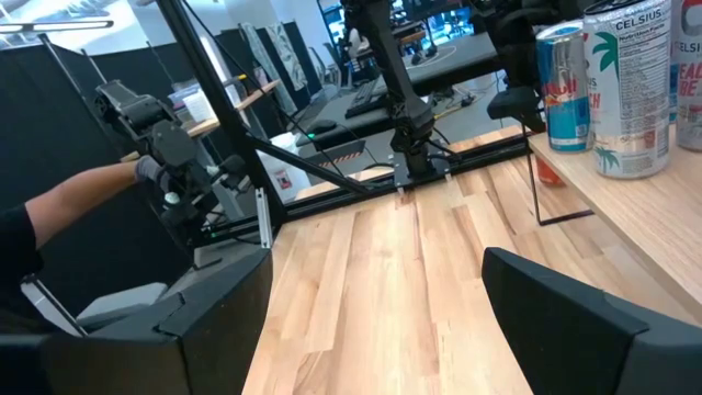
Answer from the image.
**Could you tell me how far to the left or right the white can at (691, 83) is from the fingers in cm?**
right 28.9

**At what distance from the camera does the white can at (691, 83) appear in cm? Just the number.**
30.6

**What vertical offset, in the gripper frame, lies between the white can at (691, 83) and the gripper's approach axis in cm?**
up 4.3

